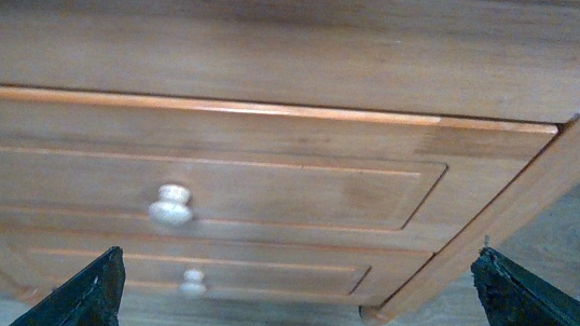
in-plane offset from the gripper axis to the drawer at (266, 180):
Left 3 mm, down 56 mm.
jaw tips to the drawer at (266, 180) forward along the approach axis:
121 mm.
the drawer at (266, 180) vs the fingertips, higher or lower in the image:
Higher.
